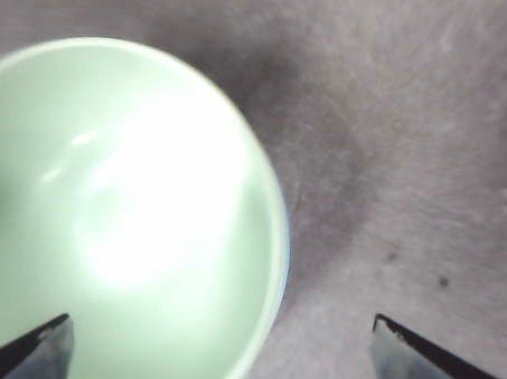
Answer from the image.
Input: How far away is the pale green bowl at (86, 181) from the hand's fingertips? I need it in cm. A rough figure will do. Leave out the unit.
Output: 13
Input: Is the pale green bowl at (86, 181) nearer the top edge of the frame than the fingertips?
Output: yes
